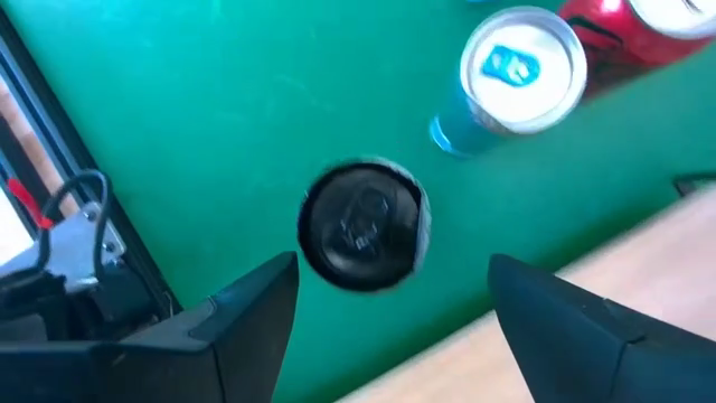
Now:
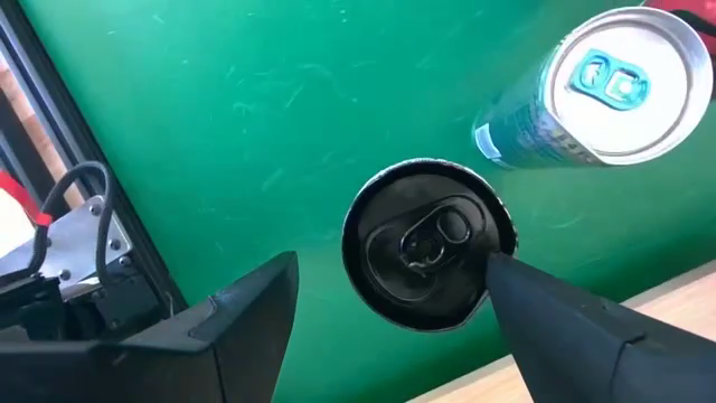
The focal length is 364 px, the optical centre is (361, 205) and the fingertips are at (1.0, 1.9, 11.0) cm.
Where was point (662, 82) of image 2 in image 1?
[550, 63]
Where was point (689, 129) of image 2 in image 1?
[574, 97]
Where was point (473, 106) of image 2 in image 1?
[429, 105]
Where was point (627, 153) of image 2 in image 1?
[530, 121]
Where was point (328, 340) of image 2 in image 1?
[312, 329]
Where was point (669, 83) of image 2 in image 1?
[555, 63]
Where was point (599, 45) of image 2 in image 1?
[500, 39]
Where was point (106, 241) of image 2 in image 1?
[102, 244]
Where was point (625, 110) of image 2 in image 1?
[525, 85]
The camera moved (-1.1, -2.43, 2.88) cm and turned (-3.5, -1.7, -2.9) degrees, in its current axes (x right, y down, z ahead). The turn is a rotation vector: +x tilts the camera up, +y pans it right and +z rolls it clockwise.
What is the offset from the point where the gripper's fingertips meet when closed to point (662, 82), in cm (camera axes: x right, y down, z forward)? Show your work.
Match in image 1: (550, 63)
Lens distortion: small
With the camera's turn undone = (550, 63) rotated by (3.5, 1.7, 2.9) degrees = (577, 45)
Disparity in x = 577 − 662 = -85 px
Pixels from centre = 577 − 361 = 216 px
Depth = (focal length × move right − pixels from centre × move ahead) / disparity = (364 × (-1.1) − 216 × 2.88) / (-85) = (-400.4 − 622.08) / (-85) = -1022.48 / (-85) = 12.0 cm
Right of the camera ≈ 10.1 cm
Down from the camera ≈ -4.1 cm
Offset = (right, down, depth) − fingertips = (10.1, -4.1, 12.0) − (1.0, 1.9, 11.0) = (9.1, -6.0, 1.0) cm
Between the fingers? no
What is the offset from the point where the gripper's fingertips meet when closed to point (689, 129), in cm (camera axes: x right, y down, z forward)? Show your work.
Match in image 1: (574, 97)
Lens distortion: small
With the camera's turn undone = (574, 97) rotated by (3.5, 1.7, 2.9) degrees = (599, 82)
Disparity in x = 599 − 689 = -90 px
Pixels from centre = 599 − 361 = 238 px
Depth = (focal length × move right − pixels from centre × move ahead) / disparity = (364 × (-1.1) − 238 × 2.88) / (-90) = (-400.4 − 685.44) / (-90) = -1085.84 / (-90) = 12.1 cm
Right of the camera ≈ 11.1 cm
Down from the camera ≈ -2.5 cm
Offset = (right, down, depth) − fingertips = (11.1, -2.5, 12.1) − (1.0, 1.9, 11.0) = (10.1, -4.4, 1.1) cm
Between the fingers? no
